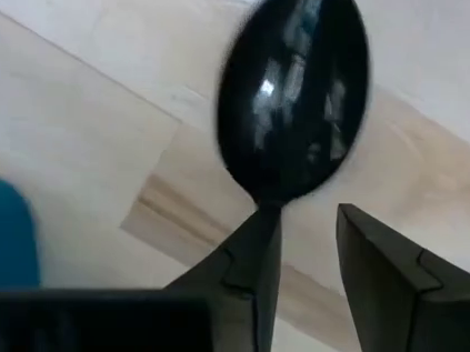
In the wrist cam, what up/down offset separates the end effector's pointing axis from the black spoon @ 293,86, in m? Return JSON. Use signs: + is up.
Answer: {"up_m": 0.038}
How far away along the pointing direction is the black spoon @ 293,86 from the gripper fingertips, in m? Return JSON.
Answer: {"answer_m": 0.007}
